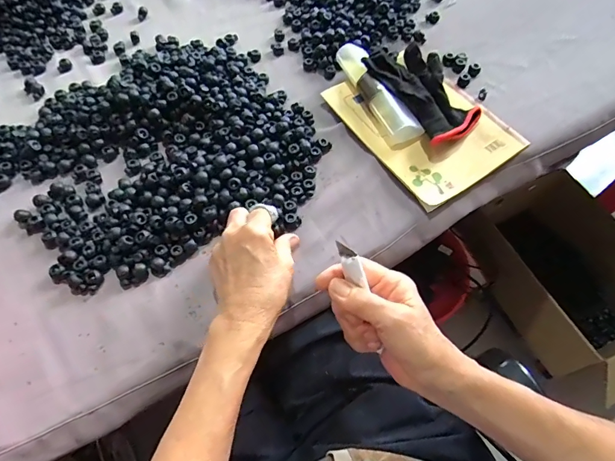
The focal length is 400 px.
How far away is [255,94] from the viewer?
0.498 metres

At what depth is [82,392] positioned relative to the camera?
33.6cm

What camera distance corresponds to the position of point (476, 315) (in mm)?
772

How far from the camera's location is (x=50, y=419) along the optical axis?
32.7cm

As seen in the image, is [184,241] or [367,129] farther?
[367,129]

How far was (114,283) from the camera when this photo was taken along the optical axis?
38.4cm

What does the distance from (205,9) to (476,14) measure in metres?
0.413

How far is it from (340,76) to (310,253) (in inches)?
10.66

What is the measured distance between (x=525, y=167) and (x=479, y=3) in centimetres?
28.6

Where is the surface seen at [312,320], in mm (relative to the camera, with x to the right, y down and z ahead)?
(5, 89, 391)

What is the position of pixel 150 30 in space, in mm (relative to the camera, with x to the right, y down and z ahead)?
(-235, -300, 595)

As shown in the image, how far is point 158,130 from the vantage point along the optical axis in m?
0.474

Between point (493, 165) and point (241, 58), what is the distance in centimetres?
36.3

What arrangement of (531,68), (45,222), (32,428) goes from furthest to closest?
(531,68), (45,222), (32,428)

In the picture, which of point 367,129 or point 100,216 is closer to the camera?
point 100,216

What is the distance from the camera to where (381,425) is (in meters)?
0.376

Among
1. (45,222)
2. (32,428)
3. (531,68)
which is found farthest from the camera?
(531,68)

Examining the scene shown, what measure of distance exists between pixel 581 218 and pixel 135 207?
0.876 m

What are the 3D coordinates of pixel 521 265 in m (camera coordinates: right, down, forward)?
(0.413, 0.067, 0.767)

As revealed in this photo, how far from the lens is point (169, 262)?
39.2cm

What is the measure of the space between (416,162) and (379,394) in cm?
25.2

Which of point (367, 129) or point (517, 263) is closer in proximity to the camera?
point (367, 129)

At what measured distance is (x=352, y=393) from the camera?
0.381m
